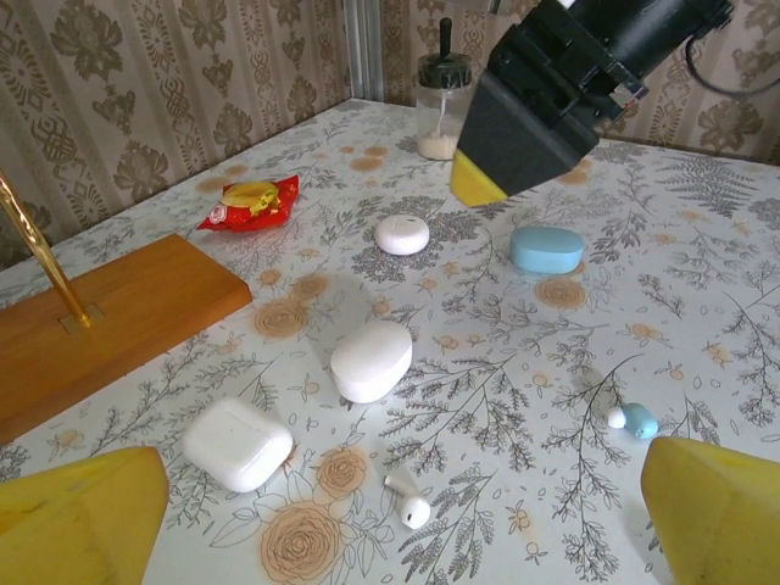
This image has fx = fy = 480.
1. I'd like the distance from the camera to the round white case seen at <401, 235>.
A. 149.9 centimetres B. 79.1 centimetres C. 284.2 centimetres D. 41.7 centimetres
D
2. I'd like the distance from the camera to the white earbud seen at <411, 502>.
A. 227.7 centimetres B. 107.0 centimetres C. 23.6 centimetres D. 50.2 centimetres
C
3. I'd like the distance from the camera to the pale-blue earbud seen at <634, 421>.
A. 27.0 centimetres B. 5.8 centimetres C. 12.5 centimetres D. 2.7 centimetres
A
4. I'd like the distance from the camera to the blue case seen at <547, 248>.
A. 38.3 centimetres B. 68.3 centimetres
A
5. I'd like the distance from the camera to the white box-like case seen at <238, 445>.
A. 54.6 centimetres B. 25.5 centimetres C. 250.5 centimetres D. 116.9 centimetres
B
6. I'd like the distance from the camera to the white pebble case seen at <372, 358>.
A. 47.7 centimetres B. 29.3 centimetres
B
